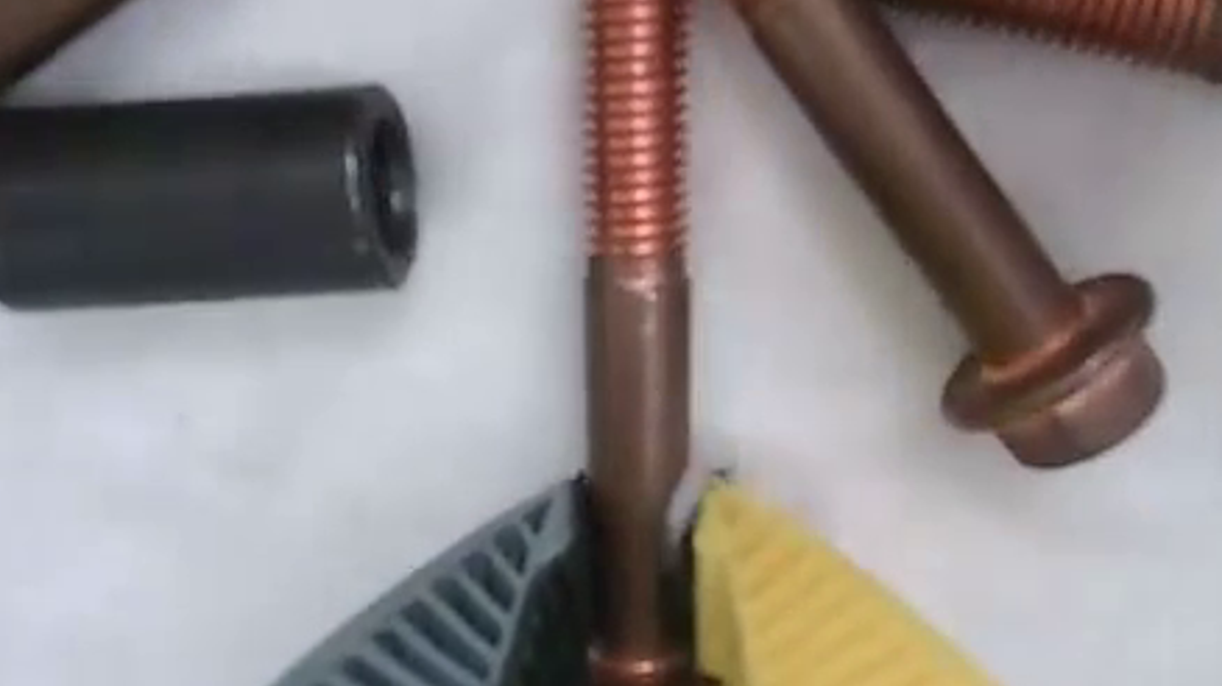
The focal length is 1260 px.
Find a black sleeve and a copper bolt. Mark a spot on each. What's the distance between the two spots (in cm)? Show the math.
Black sleeve: pixel (179, 193), depth ≈ 10.2 cm
Copper bolt: pixel (631, 302), depth ≈ 11.2 cm
Gap across the image ≈ 3.7 cm
Depth gap = 11.2 - 10.2 = 1.0 cm
Straight-line distance = sqrt(gap across the image^2 + depth gap^2) = sqrt(3.7^2 + 1.0^2) = 3.8 cm
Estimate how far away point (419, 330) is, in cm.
12.3
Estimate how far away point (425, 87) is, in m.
0.12
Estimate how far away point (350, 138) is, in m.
0.10
